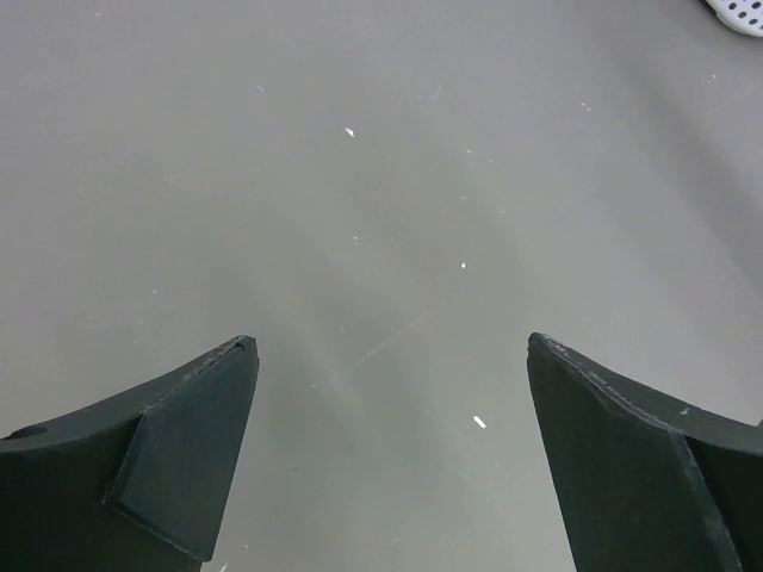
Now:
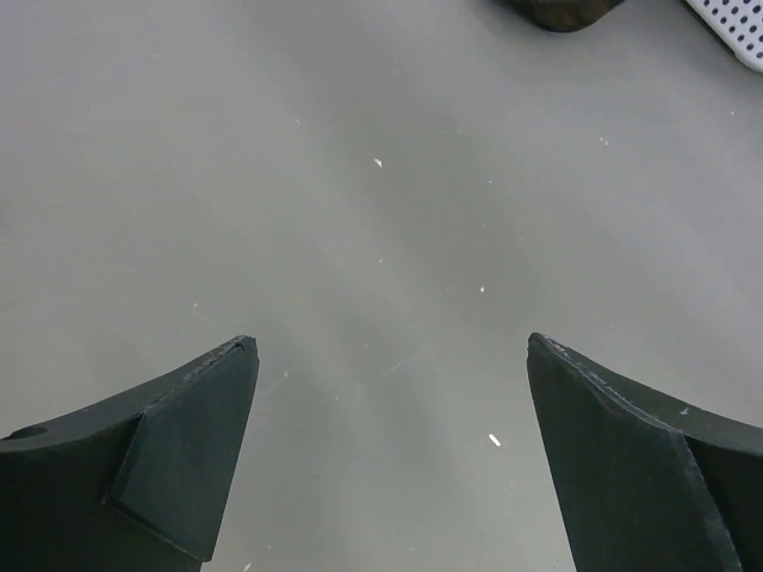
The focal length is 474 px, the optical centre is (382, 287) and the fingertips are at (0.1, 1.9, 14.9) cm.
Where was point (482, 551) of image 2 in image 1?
[469, 537]
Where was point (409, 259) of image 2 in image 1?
[387, 235]
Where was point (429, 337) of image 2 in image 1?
[411, 318]
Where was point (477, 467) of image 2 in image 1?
[463, 451]
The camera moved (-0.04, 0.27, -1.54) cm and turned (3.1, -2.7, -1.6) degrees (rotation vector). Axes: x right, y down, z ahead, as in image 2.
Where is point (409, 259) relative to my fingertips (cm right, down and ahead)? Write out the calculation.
Same point in image 1: (387, 235)
Lens distortion: small
Without the rotation = (387, 235) rotated by (-3.1, 2.7, 1.6) degrees = (410, 261)
Disparity in y = 261 − 259 = 2 px, too small to triangulate
Estimated depth ≈ 29.1 cm
Right of the camera = (x − centre x) × depth ÷ focal length = (409 − 382) × 29.1 ÷ 474 = 1.7 cm
Down from the camera = (y − centre y) × depth ÷ focal length = (259 − 287) × 29.1 ÷ 474 = -1.7 cm
From the fingertips = (right, down, depth) − fingertips = (1.7, -1.7, 29.1) − (0.1, 1.9, 14.9) = (1.6, -3.6, 14.2) cm
Is that point where the fingertips would close? no
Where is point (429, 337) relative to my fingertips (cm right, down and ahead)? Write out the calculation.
Same point in image 1: (411, 318)
Lens distortion: small
Without the rotation = (411, 318) rotated by (-3.1, 2.7, 1.6) degrees = (432, 345)
Disparity in y = 345 − 337 = 8 px, too small to triangulate
Estimated depth ≈ 27.7 cm
Right of the camera = (x − centre x) × depth ÷ focal length = (429 − 382) × 27.7 ÷ 474 = 2.7 cm
Down from the camera = (y − centre y) × depth ÷ focal length = (337 − 287) × 27.7 ÷ 474 = 2.9 cm
From the fingertips = (right, down, depth) − fingertips = (2.7, 2.9, 27.7) − (0.1, 1.9, 14.9) = (2.6, 1.0, 12.8) cm
Is that point where the fingertips would close? no
